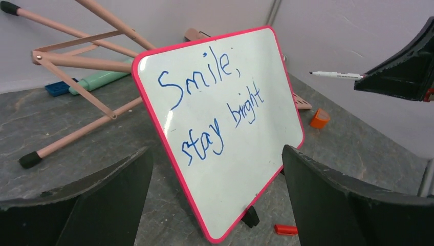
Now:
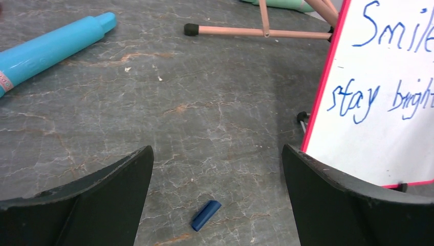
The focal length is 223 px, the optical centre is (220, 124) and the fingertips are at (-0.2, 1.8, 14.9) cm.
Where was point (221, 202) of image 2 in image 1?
out of view
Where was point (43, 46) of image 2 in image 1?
out of view
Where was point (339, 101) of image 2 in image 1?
[193, 151]
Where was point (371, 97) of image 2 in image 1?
[215, 129]
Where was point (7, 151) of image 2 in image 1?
out of view
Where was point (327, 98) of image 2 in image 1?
[181, 157]
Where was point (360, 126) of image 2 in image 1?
[224, 153]
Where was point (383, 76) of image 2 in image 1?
[212, 110]
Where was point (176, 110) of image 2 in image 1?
out of view
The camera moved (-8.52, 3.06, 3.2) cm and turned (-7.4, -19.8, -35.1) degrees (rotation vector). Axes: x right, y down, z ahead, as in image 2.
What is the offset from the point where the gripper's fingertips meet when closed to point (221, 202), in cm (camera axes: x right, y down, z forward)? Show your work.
Match in image 1: out of view, so can't triangulate
Estimated depth ≈ 28.3 cm
Right of the camera = (x - centre x) · depth / focal length = (221 - 220) · 28.3 / 223 = 0.1 cm
Down from the camera = (y - centre y) · depth / focal length = (202 - 124) · 28.3 / 223 = 9.9 cm
From the fingertips = (right, down, depth) - fingertips = (0.1, 9.9, 28.3) - (-0.2, 1.8, 14.9) = (0.3, 8.1, 13.4) cm
Between the fingers? no
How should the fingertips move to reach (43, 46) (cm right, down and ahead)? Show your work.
Match in image 1: out of view, so can't triangulate
Estimated depth ≈ 25.8 cm
Right of the camera ≈ -20.8 cm
Down from the camera ≈ -9.1 cm
From the fingertips = (right, down, depth) - fingertips = (-20.8, -9.1, 25.8) - (-0.2, 1.8, 14.9) = (-20.6, -10.9, 10.9) cm
Between the fingers? no
